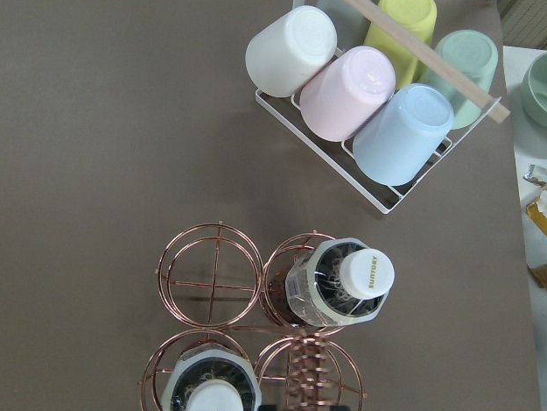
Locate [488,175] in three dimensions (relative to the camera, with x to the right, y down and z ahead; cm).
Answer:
(27.7, -3.8, 52.3)

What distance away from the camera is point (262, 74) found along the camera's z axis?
17.72 inches

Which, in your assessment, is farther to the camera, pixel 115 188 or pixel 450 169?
pixel 450 169

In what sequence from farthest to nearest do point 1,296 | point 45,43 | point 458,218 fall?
point 45,43 → point 458,218 → point 1,296

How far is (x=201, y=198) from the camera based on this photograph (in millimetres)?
491

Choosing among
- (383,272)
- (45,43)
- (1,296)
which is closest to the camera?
(383,272)

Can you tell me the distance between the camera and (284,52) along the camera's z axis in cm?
41.8

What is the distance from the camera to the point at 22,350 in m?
0.43

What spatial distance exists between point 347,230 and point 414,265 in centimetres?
8.8

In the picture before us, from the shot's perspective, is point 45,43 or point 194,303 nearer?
point 194,303

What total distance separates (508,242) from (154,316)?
429mm

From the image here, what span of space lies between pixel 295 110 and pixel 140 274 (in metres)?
0.28

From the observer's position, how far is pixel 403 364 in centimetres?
44.7

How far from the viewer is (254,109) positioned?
20.96 inches

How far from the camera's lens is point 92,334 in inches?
17.21

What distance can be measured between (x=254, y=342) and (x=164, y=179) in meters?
0.22

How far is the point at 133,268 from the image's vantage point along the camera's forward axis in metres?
0.46

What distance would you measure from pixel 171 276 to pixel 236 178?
0.14 meters

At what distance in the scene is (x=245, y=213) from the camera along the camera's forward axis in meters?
0.49

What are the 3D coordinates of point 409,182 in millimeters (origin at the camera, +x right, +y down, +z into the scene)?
(170, -28, 509)

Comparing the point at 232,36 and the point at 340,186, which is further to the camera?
the point at 232,36

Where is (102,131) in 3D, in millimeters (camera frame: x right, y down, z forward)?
(-213, -92, 510)

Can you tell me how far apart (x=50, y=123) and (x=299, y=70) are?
0.32 metres
